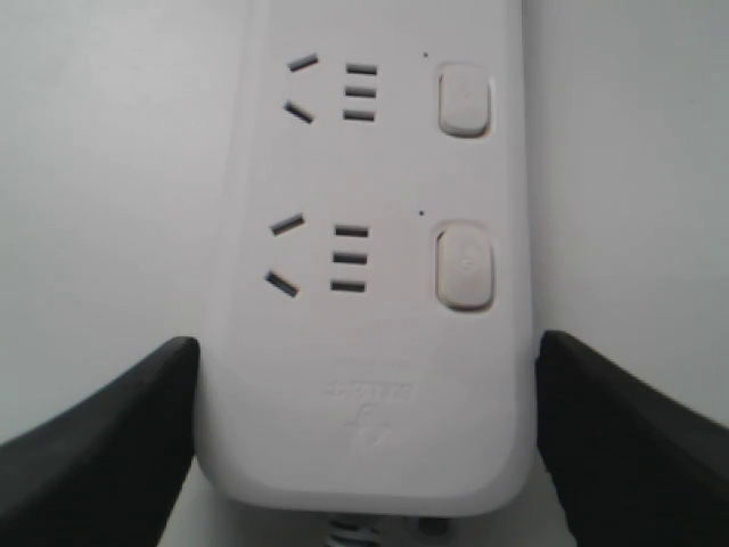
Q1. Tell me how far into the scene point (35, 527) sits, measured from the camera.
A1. Measured from the camera, point (35, 527) is 63 mm away.

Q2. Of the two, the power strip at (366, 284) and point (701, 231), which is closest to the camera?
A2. Of point (701, 231) and the power strip at (366, 284), the one nearer the lens is the power strip at (366, 284).

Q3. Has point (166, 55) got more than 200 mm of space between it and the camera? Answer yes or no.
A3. no

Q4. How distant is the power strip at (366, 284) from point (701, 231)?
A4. The direct distance between point (701, 231) and the power strip at (366, 284) works out to 105 mm.

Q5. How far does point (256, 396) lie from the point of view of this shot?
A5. In camera coordinates, point (256, 396) has a depth of 107 mm.

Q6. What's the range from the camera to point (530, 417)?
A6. Looking through the camera, point (530, 417) is about 112 mm away.

